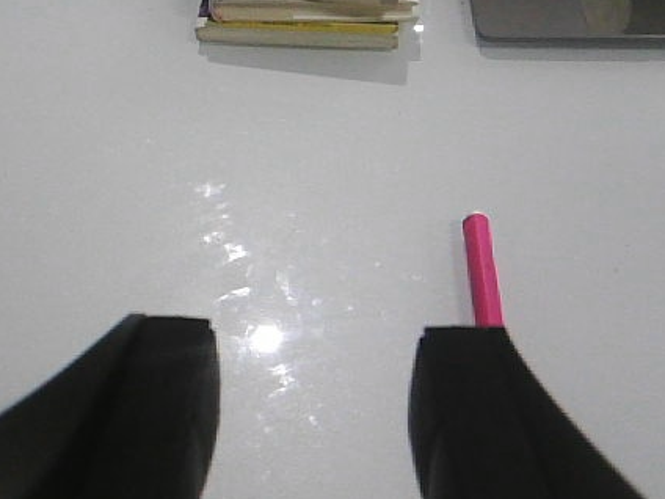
d(the surface at (265,204), the surface at (287,184)) (mm): 22
more distant: the surface at (436,273) or the surface at (482,339): surface at (436,273)
measured depth of the surface at (174,449) (mm): 88
the surface at (54,353)/the surface at (287,184) farther from lens: surface at (287,184)
the surface at (174,449) → the surface at (54,353) length (mm): 356
point-to-point distance the surface at (596,327)–the surface at (482,339) (mm): 348
the surface at (265,204) z-depth (mm): 483
